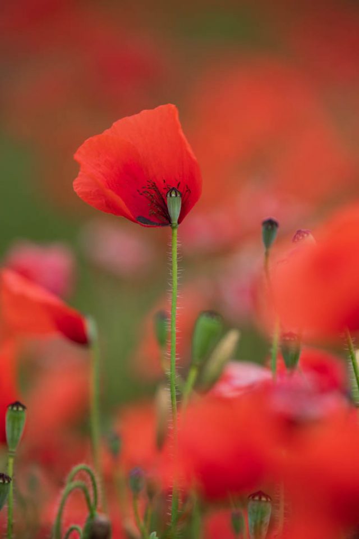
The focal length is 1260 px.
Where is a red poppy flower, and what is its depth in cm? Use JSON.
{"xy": [139, 167], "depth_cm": 51.5}
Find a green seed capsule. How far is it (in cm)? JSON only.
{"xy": [14, 424], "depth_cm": 51.4}
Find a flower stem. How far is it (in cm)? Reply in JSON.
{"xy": [174, 361], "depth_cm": 48.4}
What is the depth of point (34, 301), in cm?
53.8
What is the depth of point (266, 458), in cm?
42.6
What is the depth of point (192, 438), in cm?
44.2
